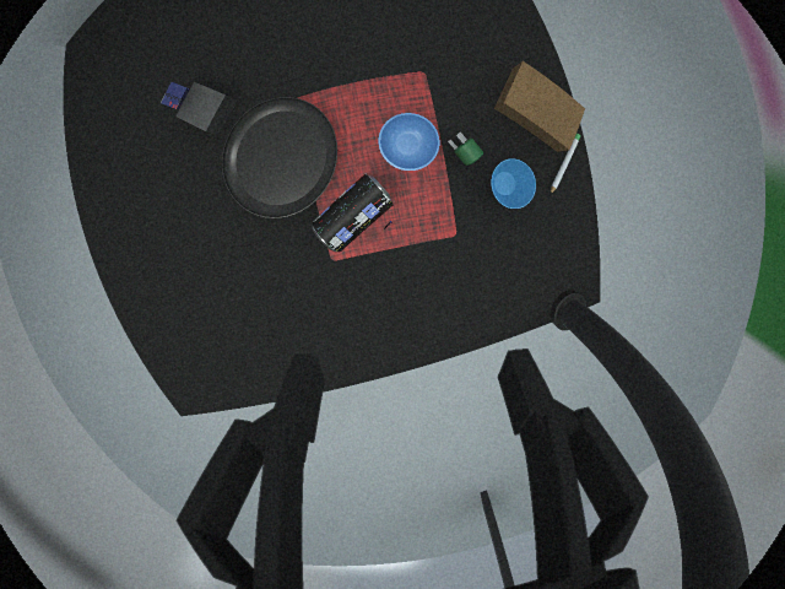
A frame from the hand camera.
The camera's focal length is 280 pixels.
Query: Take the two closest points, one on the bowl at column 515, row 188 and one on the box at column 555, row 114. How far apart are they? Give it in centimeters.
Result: 7.3
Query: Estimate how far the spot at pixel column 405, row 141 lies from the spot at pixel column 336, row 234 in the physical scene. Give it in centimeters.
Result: 19.0
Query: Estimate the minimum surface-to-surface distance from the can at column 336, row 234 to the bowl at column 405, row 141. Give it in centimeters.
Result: 3.1
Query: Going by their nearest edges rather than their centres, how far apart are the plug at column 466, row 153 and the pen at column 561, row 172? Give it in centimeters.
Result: 15.6
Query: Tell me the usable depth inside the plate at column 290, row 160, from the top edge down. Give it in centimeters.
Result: 1.6
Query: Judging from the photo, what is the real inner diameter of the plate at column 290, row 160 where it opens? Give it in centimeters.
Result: 20.4
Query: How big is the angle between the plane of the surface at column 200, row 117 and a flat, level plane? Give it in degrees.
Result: 0
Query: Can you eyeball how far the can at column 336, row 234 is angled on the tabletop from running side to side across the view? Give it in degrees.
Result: 41
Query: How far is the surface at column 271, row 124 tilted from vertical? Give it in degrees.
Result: 90
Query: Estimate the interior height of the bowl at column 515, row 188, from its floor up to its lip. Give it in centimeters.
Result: 3.8
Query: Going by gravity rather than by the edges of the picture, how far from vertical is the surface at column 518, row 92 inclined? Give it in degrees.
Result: 89
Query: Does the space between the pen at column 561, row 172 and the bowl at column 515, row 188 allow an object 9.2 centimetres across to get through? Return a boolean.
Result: False
